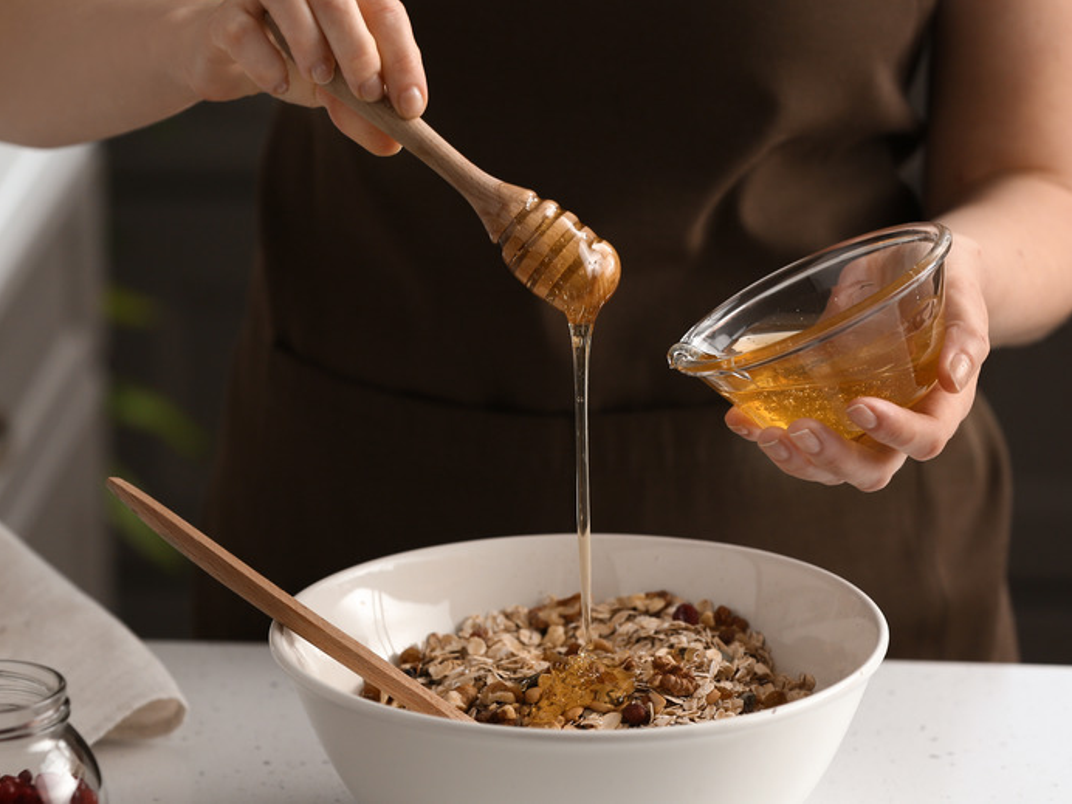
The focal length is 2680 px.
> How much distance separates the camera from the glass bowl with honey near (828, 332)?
3.2 ft
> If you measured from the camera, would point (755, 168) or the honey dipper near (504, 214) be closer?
the honey dipper near (504, 214)
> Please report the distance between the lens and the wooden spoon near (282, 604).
3.2 ft
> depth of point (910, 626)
4.3 ft
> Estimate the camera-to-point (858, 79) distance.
4.1 ft
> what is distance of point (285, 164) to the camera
4.4 ft
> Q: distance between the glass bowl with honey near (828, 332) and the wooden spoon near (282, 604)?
0.7 ft
